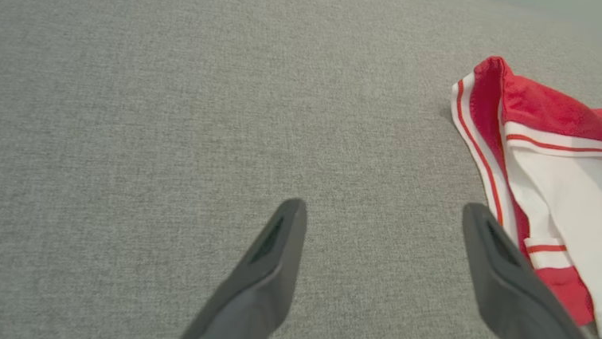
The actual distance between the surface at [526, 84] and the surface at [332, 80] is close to 12 centimetres.
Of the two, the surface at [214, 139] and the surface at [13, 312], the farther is the surface at [214, 139].
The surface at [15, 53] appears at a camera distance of 24 centimetres.
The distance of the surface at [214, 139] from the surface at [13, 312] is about 11 centimetres.
